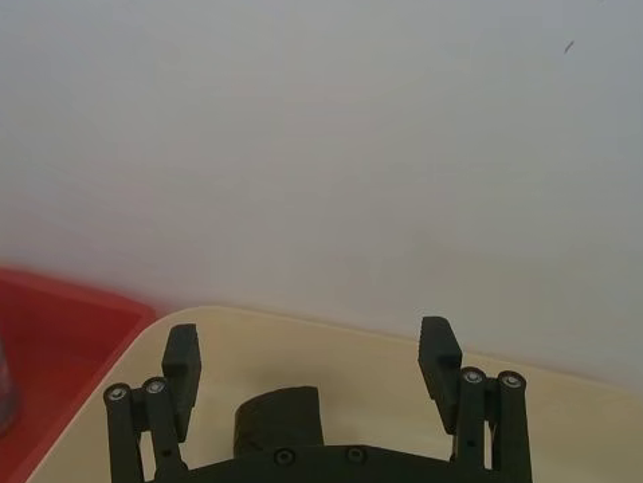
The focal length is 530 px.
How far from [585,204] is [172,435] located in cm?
26.9

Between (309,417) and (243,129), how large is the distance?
7.63 inches

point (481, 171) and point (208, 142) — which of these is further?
point (208, 142)

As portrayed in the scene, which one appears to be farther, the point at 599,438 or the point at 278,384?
the point at 278,384

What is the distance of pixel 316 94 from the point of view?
1.023 feet

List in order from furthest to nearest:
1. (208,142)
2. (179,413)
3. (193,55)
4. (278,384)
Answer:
(278,384) → (208,142) → (193,55) → (179,413)

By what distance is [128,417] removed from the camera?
138mm

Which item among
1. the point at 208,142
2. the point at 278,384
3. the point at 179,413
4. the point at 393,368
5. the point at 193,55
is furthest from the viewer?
the point at 278,384

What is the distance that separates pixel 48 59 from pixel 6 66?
3.8cm

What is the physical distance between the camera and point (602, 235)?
12.60 inches

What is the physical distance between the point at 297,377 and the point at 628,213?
0.245m

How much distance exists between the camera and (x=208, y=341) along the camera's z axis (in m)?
0.400

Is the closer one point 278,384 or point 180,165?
point 180,165

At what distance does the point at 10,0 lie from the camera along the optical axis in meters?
0.322

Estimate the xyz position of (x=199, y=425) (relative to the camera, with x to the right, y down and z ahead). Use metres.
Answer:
(-0.091, 0.137, 0.393)

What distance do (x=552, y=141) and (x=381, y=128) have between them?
94mm

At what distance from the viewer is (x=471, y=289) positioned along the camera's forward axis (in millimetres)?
358

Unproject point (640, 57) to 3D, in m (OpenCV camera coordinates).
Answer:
(0.158, -0.092, 0.268)

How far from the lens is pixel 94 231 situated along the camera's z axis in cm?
40.5

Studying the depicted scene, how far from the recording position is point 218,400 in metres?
0.412

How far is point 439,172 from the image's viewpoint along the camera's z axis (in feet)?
1.053

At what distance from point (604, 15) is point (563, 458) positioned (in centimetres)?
28.5

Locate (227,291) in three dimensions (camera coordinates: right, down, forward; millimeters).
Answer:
(-73, 39, 406)
